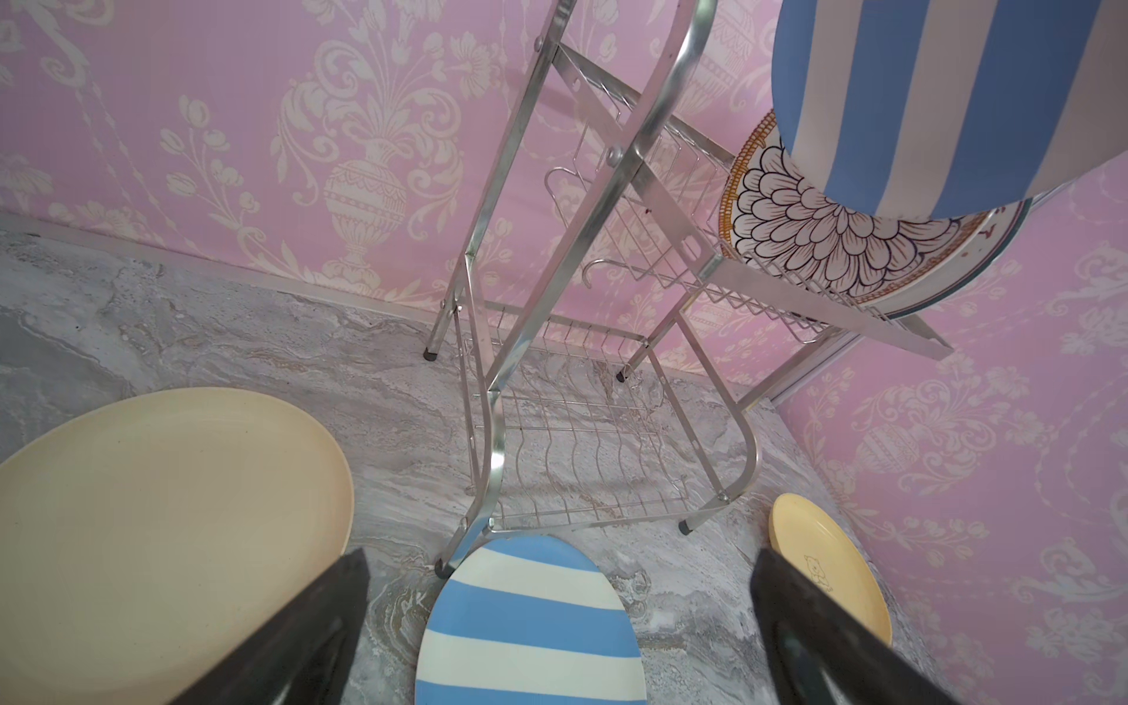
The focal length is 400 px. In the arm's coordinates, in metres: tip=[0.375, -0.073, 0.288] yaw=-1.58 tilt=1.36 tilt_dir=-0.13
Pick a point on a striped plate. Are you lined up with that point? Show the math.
Striped plate: pixel (530, 635)
Going straight down, the gripper lands: below the image
Gap right in the image ≈ 0.125 m
Gap up in the image ≈ 0.069 m
Image right, in the arm's axes = (cos(yaw), sin(yaw)) = (cos(-1.58), sin(-1.58)) = (-0.009, -1.000)
Image up, in the arm's axes = (-sin(yaw), cos(yaw)) = (1.000, -0.009)
Move = gap right * image right + gap up * image up = 0.125 * (-0.009, -1.000) + 0.069 * (1.000, -0.009) = (0.068, -0.126) m
New position = tip + move = (0.375, -0.073) + (0.068, -0.126) = (0.443, -0.199) m
Distance to move = sqrt(0.068^2 + (-0.126)^2) = 0.143 m
Lined up (within 0.02 m)? 0.143 >= 0.02, so no
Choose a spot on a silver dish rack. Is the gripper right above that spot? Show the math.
Silver dish rack: pixel (566, 434)
Going straight down, the gripper lands: below the image
Gap right in the image ≈ 0.165 m
Gap up in the image ≈ 0.283 m
Image right, in the arm's axes = (cos(yaw), sin(yaw)) = (cos(-1.58), sin(-1.58)) = (-0.009, -1.000)
Image up, in the arm's axes = (-sin(yaw), cos(yaw)) = (1.000, -0.009)
Move = gap right * image right + gap up * image up = 0.165 * (-0.009, -1.000) + 0.283 * (1.000, -0.009) = (0.282, -0.168) m
New position = tip + move = (0.375, -0.073) + (0.282, -0.168) = (0.657, -0.241) m
Distance to move = sqrt(0.282^2 + (-0.168)^2) = 0.328 m
Lined up (within 0.02 m)? 0.328 >= 0.02, so no
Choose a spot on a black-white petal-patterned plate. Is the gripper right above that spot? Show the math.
Black-white petal-patterned plate: pixel (863, 255)
Going straight down, the gripper lands: below the image
Gap right in the image ≈ 0.249 m
Gap up in the image ≈ 0.246 m
Image right, in the arm's axes = (cos(yaw), sin(yaw)) = (cos(-1.58), sin(-1.58)) = (-0.009, -1.000)
Image up, in the arm's axes = (-sin(yaw), cos(yaw)) = (1.000, -0.009)
Move = gap right * image right + gap up * image up = 0.249 * (-0.009, -1.000) + 0.246 * (1.000, -0.009) = (0.244, -0.251) m
New position = tip + move = (0.375, -0.073) + (0.244, -0.251) = (0.619, -0.324) m
Distance to move = sqrt(0.244^2 + (-0.251)^2) = 0.350 m
Lined up (within 0.02 m)? 0.350 >= 0.02, so no
